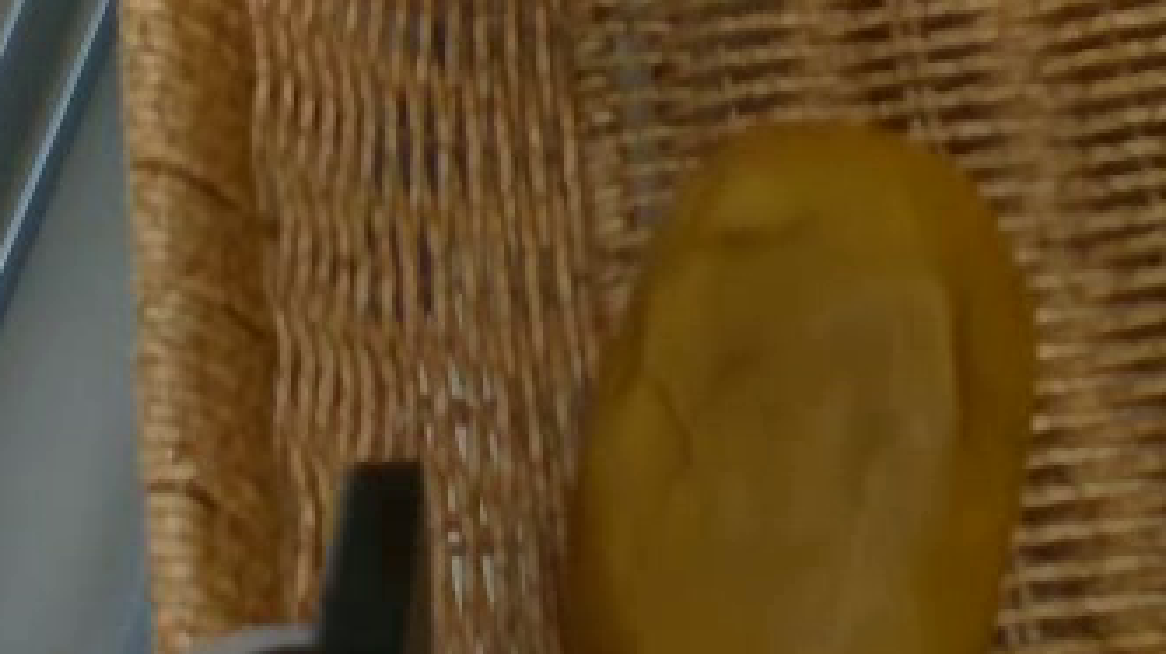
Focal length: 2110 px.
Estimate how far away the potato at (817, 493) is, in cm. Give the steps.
Physical size ≈ 5.2 cm
Endpoints: (577, 448), (1011, 531)
Size in the image = √((1011 - 577)² + (531 - 448)²) = 442 px
Depth = focal length · physical size / size in the image = 2110 · 5.2 / 442 = 24.8 cm
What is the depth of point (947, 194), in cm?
25.9
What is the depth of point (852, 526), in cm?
24.3
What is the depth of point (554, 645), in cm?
30.1
